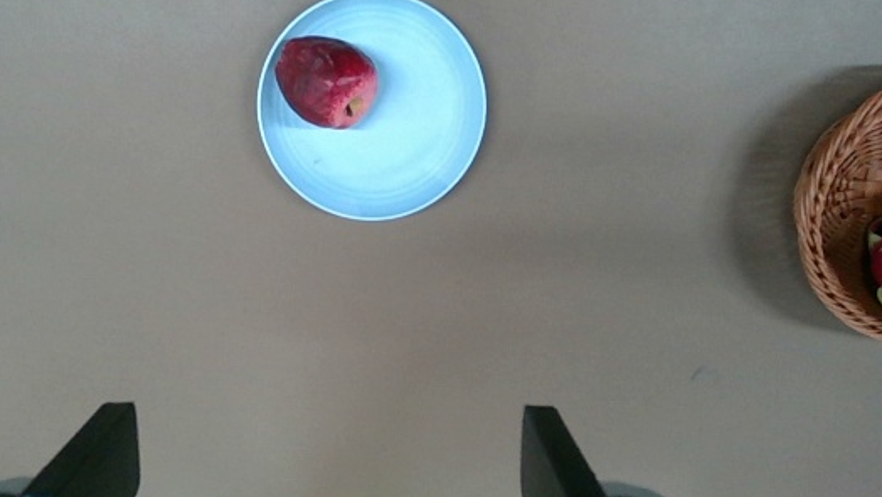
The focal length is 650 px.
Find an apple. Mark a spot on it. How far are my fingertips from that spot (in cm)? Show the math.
Where the fingertips would meet: at (329, 444), depth ~ 16.4 cm
Apple: at (325, 81), depth ~ 51.1 cm
Ahead = object depth - fingertip depth = 51.1 - 16.4 = 34.7 cm
Right of the fingertips ~ -2.5 cm
Down from the fingertips ~ -15.3 cm
Total distance = sqrt(ahead**2 + right**2 + down**2) = sqrt(34.7**2 + (-2.5)**2 + (-15.3)**2) = 38.0 cm
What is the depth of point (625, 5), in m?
0.566
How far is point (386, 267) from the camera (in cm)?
62.4
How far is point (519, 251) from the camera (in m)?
0.617
